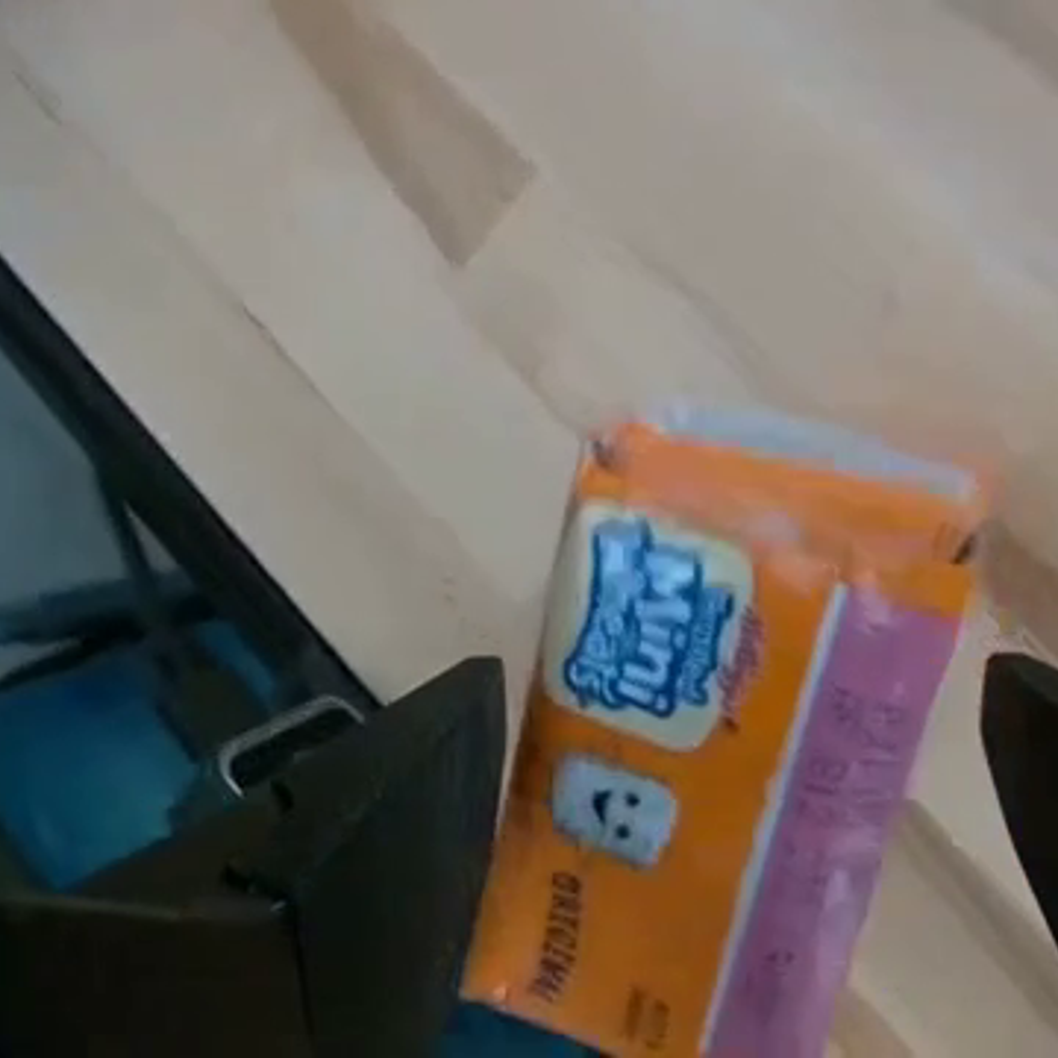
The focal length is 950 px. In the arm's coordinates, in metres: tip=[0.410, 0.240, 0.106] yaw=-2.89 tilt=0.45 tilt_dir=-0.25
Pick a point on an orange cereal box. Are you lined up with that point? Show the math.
Orange cereal box: at (724, 774)
Spot straight below the gripper: (757, 694)
Error right in the picture ≈ 0.001 m
Error up in the picture ≈ -0.004 m
Picture right, in the arm's axes = (cos(yaw), sin(yaw)) = (cos(-2.89), sin(-2.89)) = (-0.969, -0.249)
Picture up, in the arm's axes = (-sin(yaw), cos(yaw)) = (0.249, -0.969)
Move = error right × picture right + error up × picture up = 0.001 × (-0.969, -0.249) + (-0.004) × (0.249, -0.969) = (-0.002, 0.004) m
Goal = tip + move = (0.410, 0.240) + (-0.002, 0.004) = (0.408, 0.244) m
Distance to move = √((-0.002)² + 0.004²) = 0.004 m
Lined up (within 0.02 m)? 0.004 < 0.02, so yes
